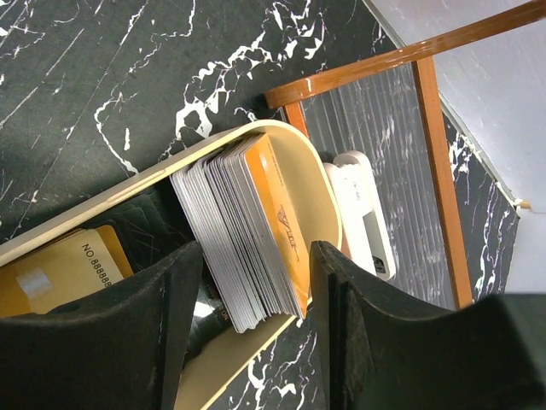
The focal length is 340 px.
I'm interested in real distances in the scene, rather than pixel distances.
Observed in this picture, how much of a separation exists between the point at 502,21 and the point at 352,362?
0.211m

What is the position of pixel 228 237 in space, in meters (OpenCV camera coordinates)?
(-0.022, 0.014, 0.163)

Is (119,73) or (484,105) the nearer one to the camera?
(119,73)

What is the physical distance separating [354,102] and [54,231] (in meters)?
0.227

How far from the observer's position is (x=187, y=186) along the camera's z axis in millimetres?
155

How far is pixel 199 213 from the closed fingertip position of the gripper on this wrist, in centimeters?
3.2

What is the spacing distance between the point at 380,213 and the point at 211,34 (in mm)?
162

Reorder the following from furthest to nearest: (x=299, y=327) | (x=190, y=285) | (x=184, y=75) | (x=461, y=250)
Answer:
(x=461, y=250), (x=299, y=327), (x=184, y=75), (x=190, y=285)

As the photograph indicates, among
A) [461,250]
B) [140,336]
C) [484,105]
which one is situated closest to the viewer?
[140,336]

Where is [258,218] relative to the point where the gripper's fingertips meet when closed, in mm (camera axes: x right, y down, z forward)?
(1, -12, 6)

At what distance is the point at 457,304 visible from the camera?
0.359 meters

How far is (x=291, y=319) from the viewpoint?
18.2cm

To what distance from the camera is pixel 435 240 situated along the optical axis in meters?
0.353

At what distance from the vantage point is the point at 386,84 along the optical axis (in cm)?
29.0

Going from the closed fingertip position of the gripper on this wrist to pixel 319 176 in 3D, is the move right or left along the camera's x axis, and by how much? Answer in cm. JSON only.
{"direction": "right", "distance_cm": 3.4}

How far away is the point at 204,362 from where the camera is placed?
18.1 cm

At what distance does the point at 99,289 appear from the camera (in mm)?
138

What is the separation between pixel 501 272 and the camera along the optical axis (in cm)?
49.8

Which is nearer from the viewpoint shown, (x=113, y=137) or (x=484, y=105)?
(x=113, y=137)

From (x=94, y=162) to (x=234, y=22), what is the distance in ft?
0.383

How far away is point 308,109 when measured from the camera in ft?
0.782

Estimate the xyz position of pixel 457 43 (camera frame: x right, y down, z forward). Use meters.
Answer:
(0.117, -0.105, 0.211)

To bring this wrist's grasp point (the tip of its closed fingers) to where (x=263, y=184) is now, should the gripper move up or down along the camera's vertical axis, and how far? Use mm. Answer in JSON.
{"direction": "up", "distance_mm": 28}

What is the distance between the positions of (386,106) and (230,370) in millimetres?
243

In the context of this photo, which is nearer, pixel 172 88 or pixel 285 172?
pixel 172 88

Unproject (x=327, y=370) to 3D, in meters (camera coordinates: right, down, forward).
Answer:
(0.018, 0.054, 0.110)

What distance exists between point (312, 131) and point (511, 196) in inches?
18.32
